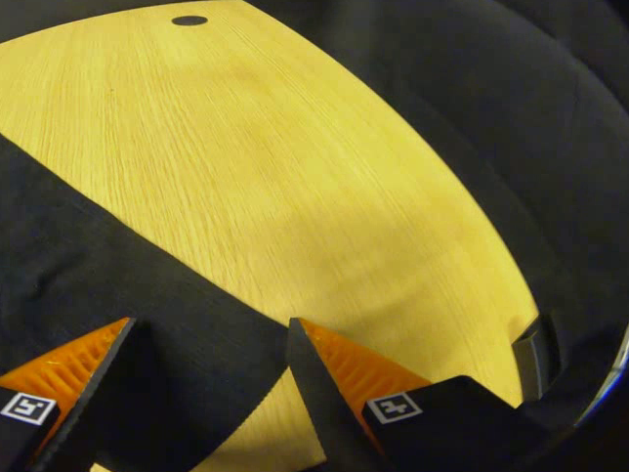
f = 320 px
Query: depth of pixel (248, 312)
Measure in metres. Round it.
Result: Roughly 0.16 metres from the viewpoint.
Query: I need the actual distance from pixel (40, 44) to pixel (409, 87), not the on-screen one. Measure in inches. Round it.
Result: About 28 inches.
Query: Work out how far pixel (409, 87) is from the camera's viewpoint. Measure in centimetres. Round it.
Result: That's 63 centimetres.
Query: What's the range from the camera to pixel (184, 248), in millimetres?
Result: About 166 millimetres from the camera.
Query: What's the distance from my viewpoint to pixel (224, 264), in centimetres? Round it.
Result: That's 17 centimetres.
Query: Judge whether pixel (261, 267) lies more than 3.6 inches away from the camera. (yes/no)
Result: Yes.
